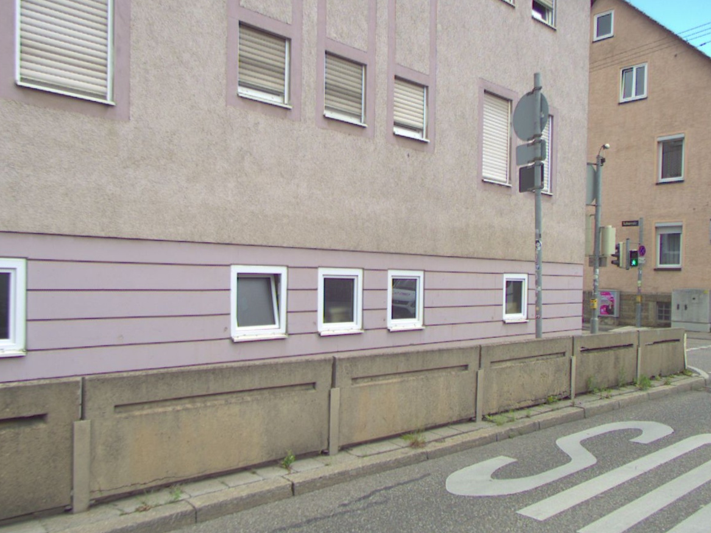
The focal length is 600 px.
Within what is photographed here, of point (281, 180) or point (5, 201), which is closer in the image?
point (5, 201)

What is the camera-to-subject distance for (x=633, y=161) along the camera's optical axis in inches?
923

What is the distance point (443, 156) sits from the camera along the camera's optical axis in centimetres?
896

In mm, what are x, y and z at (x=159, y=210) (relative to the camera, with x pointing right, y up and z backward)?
(-1920, 528, -5796)

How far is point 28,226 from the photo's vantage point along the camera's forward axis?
4953mm

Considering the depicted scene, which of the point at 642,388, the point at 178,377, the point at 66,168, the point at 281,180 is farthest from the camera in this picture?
the point at 642,388

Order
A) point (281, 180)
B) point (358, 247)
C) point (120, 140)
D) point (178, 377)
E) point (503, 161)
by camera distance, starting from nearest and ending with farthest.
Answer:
point (120, 140)
point (178, 377)
point (281, 180)
point (358, 247)
point (503, 161)

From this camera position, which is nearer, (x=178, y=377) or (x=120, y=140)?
(x=120, y=140)

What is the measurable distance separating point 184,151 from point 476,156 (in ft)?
16.6

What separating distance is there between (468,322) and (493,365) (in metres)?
2.72

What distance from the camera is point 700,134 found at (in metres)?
21.9

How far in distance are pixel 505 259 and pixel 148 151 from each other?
636 cm

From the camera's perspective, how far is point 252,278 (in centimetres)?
683

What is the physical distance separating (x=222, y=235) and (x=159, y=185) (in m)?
0.86

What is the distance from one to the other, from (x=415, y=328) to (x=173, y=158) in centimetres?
418

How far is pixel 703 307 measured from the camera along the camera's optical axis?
21263mm

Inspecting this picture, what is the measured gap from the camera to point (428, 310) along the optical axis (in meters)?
8.78

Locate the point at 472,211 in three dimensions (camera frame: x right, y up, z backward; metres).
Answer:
(1.78, 0.81, -9.48)

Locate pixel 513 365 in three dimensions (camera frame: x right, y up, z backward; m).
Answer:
(1.76, -1.08, -6.96)

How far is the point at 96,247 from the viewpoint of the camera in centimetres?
537

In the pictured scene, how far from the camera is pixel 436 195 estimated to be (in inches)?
348

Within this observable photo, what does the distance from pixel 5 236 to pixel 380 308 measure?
463 cm

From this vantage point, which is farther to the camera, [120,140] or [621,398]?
[621,398]
